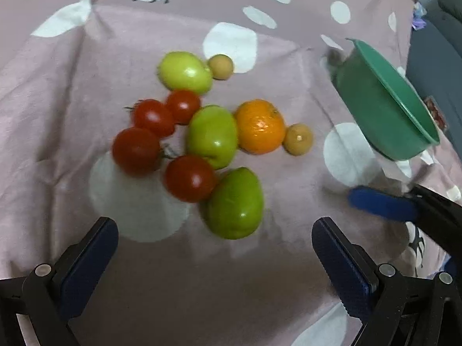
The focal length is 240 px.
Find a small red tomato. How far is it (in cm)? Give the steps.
Pixel: (190, 180)
Edge pixels: (168, 165), (211, 191)
Size in pixels = √((211 - 168)² + (191 - 165)²) = 50 px
True size ≈ 2.9 cm
Distance = focal length · true size / size in pixels = 240 · 2.9 / 50 = 13.9 cm
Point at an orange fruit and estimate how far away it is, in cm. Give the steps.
Pixel: (260, 123)
Edge pixels: (256, 99), (265, 153)
Size in pixels = √((265 - 256)² + (153 - 99)²) = 55 px
True size ≈ 4.2 cm
Distance = focal length · true size / size in pixels = 240 · 4.2 / 55 = 18.3 cm
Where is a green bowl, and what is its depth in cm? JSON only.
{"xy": [386, 107], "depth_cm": 23.4}
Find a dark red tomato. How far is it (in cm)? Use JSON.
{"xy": [149, 114], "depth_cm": 15.2}
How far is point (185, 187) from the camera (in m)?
0.132
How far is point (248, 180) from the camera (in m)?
0.140
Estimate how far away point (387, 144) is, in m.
0.259
